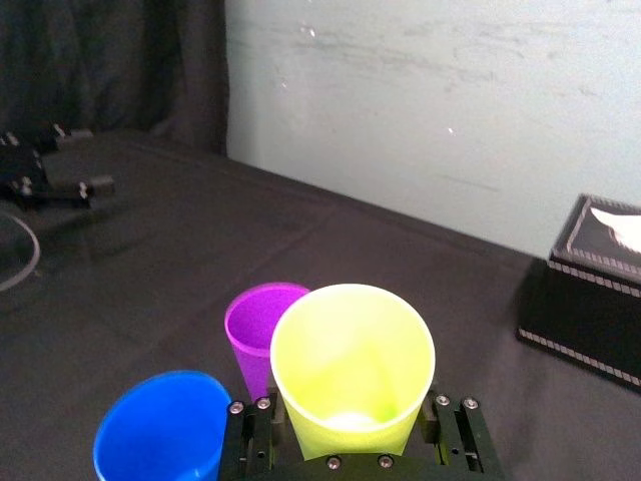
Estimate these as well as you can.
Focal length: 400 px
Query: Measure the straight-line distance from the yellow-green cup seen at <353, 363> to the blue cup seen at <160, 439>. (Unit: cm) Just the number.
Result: 13.1
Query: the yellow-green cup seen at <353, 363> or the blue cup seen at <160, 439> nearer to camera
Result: yellow-green cup
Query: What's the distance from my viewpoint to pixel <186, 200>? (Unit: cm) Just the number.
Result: 56.5
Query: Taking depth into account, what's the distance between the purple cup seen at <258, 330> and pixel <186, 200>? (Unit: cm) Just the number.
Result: 34.0
